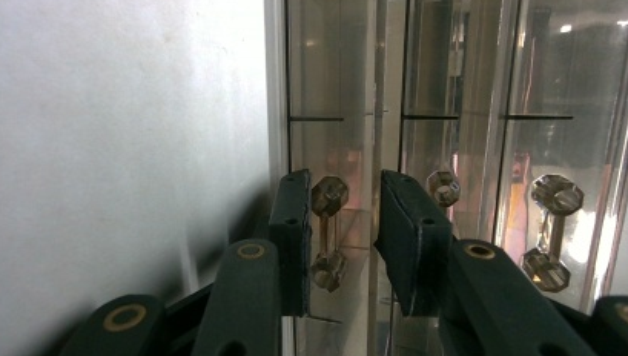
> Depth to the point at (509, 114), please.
10.5 cm
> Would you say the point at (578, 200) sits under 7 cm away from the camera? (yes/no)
no
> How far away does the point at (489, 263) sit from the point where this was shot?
6.1 cm
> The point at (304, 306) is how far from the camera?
7.2 cm
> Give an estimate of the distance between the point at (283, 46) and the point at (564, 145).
9.2 cm
